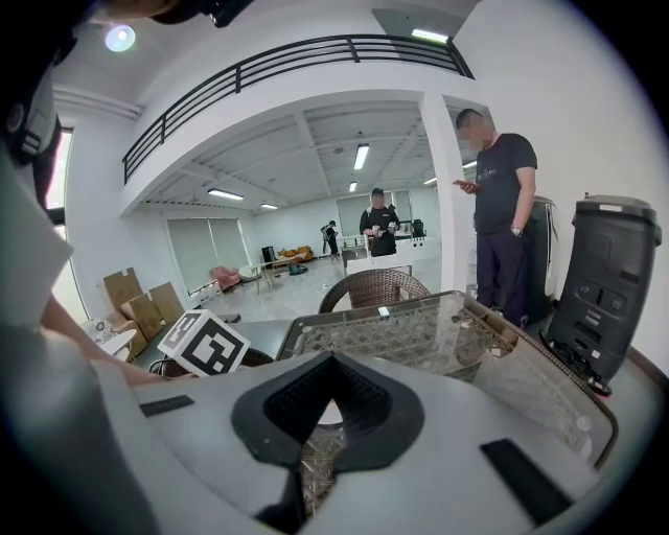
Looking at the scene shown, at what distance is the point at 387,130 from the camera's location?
6.589ft

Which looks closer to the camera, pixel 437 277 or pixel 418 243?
pixel 437 277

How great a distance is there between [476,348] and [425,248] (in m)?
4.144

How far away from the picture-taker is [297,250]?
16.203 ft

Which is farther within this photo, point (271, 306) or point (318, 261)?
point (318, 261)

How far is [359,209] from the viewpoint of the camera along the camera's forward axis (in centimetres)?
469.1

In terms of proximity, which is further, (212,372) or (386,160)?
(386,160)

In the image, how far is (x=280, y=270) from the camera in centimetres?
495.4

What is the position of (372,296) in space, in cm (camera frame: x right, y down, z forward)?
(19.2, 12.2, 82.3)

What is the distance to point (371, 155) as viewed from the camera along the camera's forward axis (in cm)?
291.1

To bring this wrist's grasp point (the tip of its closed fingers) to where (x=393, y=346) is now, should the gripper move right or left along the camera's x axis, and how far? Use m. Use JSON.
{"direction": "right", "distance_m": 0.140}

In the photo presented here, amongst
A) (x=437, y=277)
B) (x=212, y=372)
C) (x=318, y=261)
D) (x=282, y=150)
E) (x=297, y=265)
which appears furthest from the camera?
(x=318, y=261)

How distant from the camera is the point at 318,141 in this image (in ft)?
7.127

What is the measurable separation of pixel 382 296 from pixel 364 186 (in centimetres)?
472.7

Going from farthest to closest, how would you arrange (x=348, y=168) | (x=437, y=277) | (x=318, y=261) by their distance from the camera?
(x=318, y=261), (x=348, y=168), (x=437, y=277)

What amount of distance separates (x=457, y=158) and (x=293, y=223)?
14.851 ft

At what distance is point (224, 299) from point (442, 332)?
4.369 metres

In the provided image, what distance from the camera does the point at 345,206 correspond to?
468.6 cm

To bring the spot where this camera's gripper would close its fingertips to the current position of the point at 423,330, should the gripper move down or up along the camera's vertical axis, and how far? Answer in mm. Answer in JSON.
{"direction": "down", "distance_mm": 93}

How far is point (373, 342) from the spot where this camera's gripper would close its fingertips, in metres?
0.300

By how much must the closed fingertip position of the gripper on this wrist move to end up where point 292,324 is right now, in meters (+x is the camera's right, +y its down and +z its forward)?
(-0.138, 0.114, 0.384)

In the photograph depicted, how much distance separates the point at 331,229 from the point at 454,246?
11.854ft

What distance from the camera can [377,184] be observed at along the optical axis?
14.917ft

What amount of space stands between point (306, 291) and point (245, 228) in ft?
11.401

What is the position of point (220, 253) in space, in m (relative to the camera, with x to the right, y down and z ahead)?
(-3.462, -0.596, 4.053)

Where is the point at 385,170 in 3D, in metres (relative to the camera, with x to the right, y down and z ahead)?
(1.312, -2.774, 3.727)

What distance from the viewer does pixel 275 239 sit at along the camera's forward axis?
4930 millimetres
